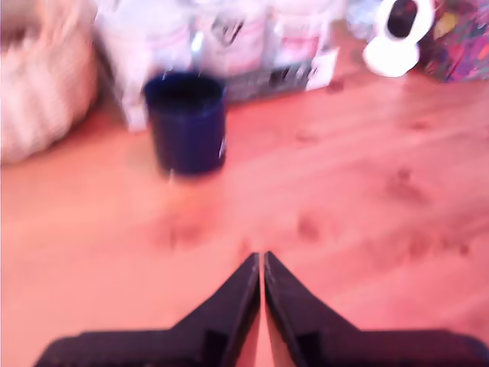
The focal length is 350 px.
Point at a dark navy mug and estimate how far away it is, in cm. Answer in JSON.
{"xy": [180, 135], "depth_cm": 32.9}
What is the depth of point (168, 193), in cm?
37.3
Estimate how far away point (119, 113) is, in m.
0.46
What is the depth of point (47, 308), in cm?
28.3
